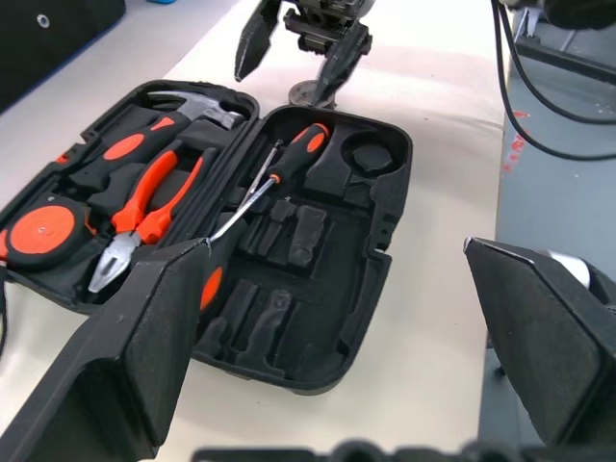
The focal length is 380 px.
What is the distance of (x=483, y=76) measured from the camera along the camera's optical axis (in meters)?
0.434

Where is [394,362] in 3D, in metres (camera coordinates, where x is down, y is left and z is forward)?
(0.082, -0.055, 0.244)

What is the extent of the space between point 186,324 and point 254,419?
167 mm

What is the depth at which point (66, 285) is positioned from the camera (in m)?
0.253

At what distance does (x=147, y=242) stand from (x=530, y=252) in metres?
0.255

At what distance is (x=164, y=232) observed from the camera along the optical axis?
280 mm

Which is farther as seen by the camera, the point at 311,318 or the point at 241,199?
the point at 241,199

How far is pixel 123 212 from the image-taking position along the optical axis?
0.937ft

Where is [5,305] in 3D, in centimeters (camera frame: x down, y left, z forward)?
(5.0, 21.6, 26.6)

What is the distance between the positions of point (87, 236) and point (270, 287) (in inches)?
5.56

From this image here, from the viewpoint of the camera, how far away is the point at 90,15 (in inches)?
18.90

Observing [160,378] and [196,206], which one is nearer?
[160,378]

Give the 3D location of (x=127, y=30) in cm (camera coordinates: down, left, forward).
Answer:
(-28.8, 25.4, 52.4)

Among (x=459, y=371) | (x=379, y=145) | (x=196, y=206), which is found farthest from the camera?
(x=379, y=145)

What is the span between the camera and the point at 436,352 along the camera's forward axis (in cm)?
24.7

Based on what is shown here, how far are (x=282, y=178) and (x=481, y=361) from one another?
19.9 cm

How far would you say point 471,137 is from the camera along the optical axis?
37.3 cm

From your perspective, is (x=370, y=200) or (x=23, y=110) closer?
(x=370, y=200)

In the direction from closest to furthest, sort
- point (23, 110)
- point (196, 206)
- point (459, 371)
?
1. point (459, 371)
2. point (196, 206)
3. point (23, 110)

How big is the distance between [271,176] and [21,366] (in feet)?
0.717

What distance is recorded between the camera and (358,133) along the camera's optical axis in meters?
0.343

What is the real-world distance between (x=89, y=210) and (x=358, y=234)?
208 mm

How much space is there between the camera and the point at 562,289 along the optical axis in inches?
2.72
